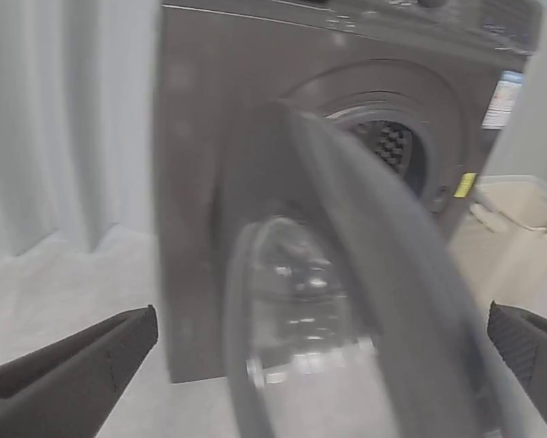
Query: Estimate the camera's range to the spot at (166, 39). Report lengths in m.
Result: 0.303 meters
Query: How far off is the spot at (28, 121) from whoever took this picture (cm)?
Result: 72.7 centimeters
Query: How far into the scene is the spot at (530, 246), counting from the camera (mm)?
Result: 815 millimeters
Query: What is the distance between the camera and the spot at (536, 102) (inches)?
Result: 46.8 inches
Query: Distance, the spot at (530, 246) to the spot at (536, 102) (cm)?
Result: 79.7 centimeters
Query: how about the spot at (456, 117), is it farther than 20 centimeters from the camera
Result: yes
